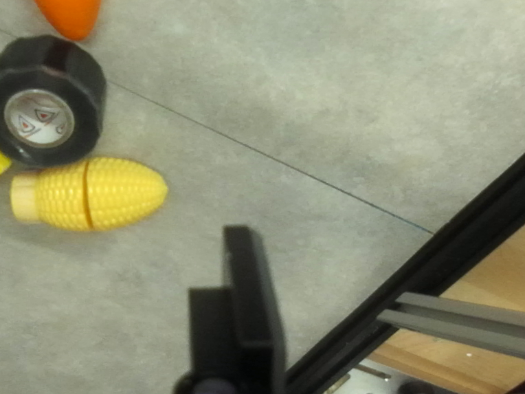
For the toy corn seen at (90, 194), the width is 1.4 inches.
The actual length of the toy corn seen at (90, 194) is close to 3.1 inches.
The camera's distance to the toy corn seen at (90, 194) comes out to 14.3 inches.
